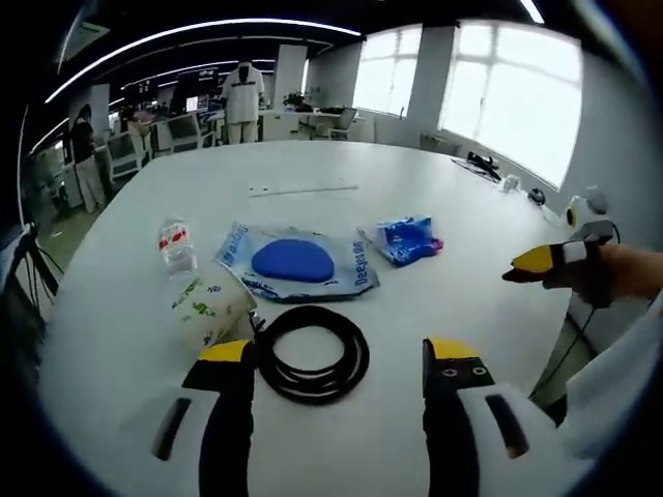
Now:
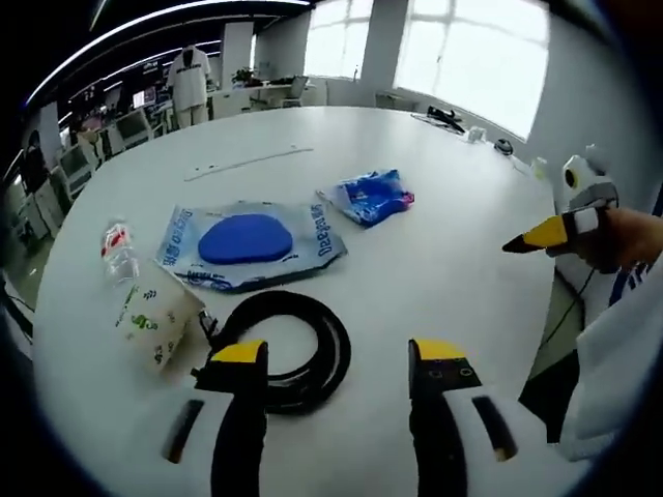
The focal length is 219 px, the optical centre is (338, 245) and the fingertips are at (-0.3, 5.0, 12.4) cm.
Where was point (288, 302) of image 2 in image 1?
[324, 317]
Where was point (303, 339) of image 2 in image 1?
[331, 347]
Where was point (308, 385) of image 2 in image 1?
[331, 382]
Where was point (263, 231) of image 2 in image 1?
[310, 256]
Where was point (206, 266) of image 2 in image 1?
[257, 277]
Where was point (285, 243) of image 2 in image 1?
[328, 270]
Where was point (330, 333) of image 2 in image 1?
[354, 346]
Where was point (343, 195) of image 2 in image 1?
[382, 236]
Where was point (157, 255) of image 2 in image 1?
[216, 259]
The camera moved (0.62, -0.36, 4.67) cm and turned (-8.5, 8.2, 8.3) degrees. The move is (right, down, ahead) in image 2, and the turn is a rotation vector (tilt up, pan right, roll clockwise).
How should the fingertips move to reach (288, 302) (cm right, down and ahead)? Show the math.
In image 1: (324, 317)
Lens distortion: small
Corrected for the turn = (324, 317) rotated by (8.5, -8.2, -8.3) degrees = (301, 287)
Disparity in y = 287 − 302 = -15 px
Pixels from centre = 287 − 245 = 42 px
Depth = (focal length × move down − pixels from centre × move ahead) ÷ disparity = (219 × (-0.36) − 42 × 4.67) ÷ (-15) = (-78.84 − 196.14) ÷ (-15) = -274.98 ÷ (-15) = 18.3 cm
Right of the camera ≈ -4.3 cm
Down from the camera ≈ 5.0 cm
From the fingertips = (right, down, depth) − fingertips = (-4.3, 5.0, 18.3) − (-0.3, 5.0, 12.4) = (-4.0, 0.0, 5.9) cm
Would the fingertips close on that exact spot? no
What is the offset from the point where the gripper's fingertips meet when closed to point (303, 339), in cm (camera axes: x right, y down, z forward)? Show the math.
In image 1: (331, 347)
Lens distortion: too large to triangulate
Depth by eye ≈ 17.2 cm
Right of the camera ≈ -3.0 cm
Down from the camera ≈ 7.9 cm
From the fingertips = (right, down, depth) − fingertips = (-3.0, 7.9, 17.2) − (-0.3, 5.0, 12.4) = (-2.7, 2.9, 4.8) cm
Would the fingertips close on that exact spot? no
